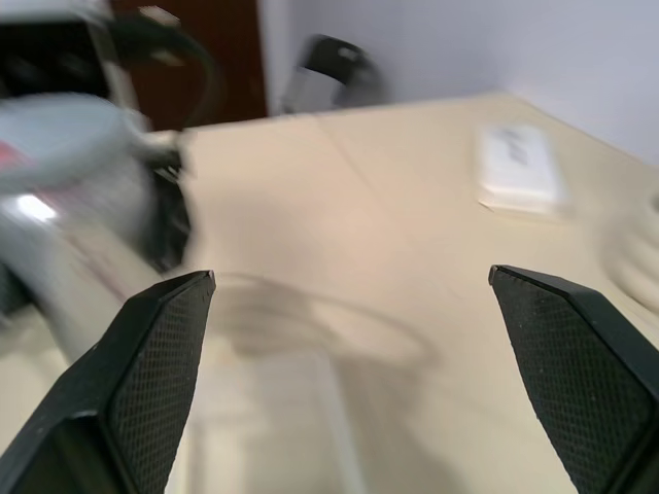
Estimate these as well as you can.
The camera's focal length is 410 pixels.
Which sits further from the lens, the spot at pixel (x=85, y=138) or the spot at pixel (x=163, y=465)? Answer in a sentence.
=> The spot at pixel (x=85, y=138) is deeper.
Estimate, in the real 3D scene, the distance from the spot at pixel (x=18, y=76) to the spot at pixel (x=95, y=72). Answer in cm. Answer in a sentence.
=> My estimate is 2.3 centimeters.
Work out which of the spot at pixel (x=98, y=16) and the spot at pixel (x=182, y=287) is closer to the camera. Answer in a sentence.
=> It looks like the spot at pixel (x=182, y=287) is nearer.
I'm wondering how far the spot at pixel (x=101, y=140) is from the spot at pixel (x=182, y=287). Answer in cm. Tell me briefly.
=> Just about 5.1 centimeters.
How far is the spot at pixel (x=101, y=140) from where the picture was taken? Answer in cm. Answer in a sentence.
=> Its depth is about 10.7 centimeters.
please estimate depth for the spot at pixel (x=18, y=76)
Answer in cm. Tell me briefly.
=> 13.4 centimeters from the camera.
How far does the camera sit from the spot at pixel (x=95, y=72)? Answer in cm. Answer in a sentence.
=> I'd say 14.5 centimeters.
